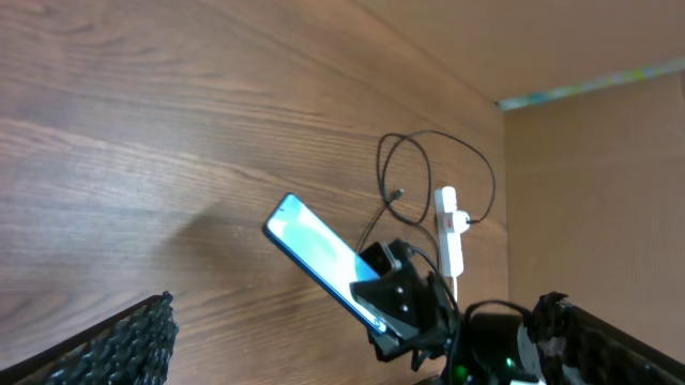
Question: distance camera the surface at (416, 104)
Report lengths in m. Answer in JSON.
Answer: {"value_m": 0.796}

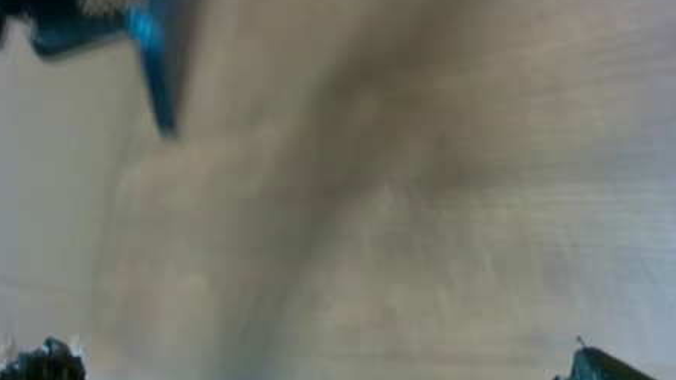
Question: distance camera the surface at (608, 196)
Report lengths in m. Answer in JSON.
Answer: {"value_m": 0.223}

